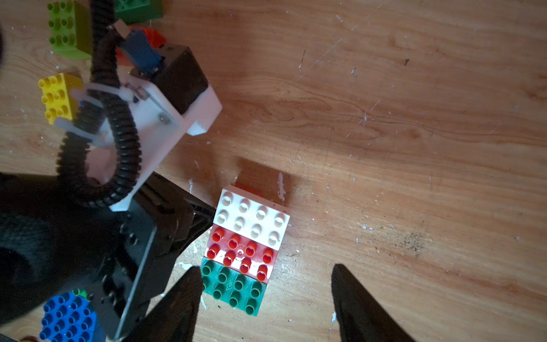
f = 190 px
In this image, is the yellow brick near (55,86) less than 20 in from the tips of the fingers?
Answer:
Yes.
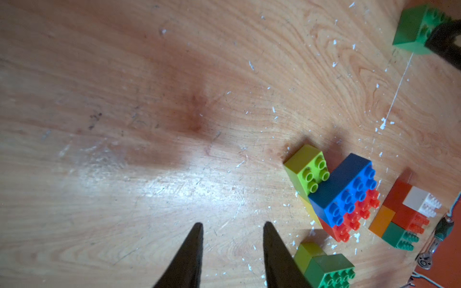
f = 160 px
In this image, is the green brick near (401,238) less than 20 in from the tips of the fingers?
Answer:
Yes.
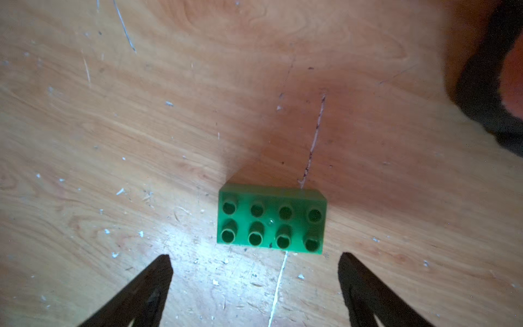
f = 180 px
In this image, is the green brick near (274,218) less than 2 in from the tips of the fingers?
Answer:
Yes.
